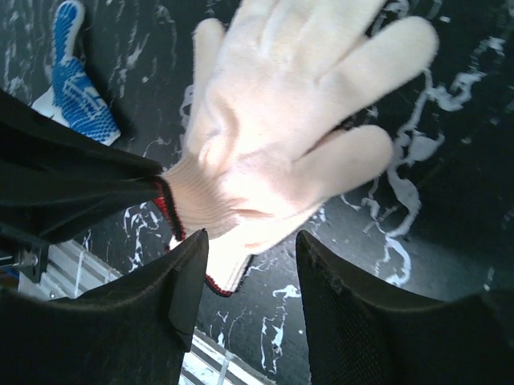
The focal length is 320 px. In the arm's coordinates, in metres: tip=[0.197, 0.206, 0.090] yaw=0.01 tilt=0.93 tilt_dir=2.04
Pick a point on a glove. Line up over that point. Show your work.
Glove: pixel (295, 66)
Where the gripper would land: (308, 220)
Gap right in the image ≈ -0.005 m
Gap up in the image ≈ 0.097 m
Image right, in the arm's axes = (cos(yaw), sin(yaw)) = (cos(0.01), sin(0.01)) = (1.000, 0.010)
Image up, in the arm's axes = (-sin(yaw), cos(yaw)) = (-0.010, 1.000)
Move = gap right × image right + gap up × image up = -0.005 × (1.000, 0.010) + 0.097 × (-0.010, 1.000) = (-0.006, 0.097) m
Target = tip + move = (0.197, 0.206) + (-0.006, 0.097) = (0.191, 0.303) m
Length of the move = √((-0.006)² + 0.097²) = 0.097 m
Lined up before the move (within 0.02 m)? 0.097 ≥ 0.02, so no
